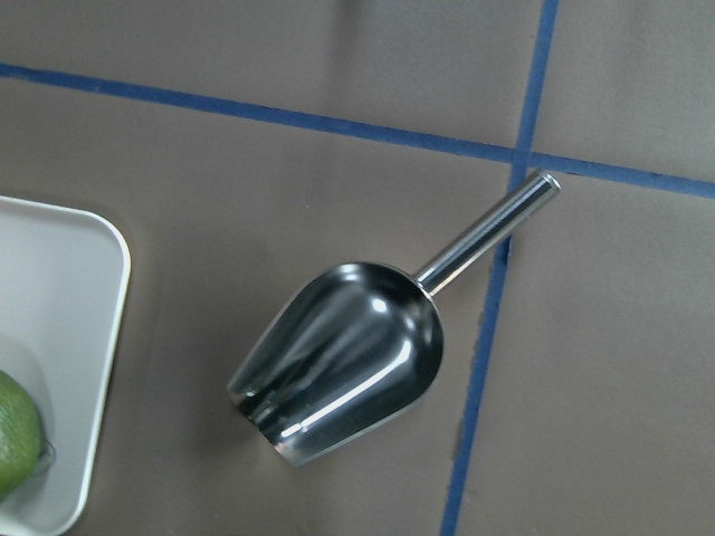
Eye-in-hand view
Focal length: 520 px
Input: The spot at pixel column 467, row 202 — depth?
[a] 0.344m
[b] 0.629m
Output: a
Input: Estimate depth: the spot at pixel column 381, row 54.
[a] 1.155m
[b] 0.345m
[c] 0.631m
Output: b
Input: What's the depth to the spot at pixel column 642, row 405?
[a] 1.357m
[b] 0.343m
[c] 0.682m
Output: b
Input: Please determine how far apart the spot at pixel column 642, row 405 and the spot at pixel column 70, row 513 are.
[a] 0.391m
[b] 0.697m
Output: a
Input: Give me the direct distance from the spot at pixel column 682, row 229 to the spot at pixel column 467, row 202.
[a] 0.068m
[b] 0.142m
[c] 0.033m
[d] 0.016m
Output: b
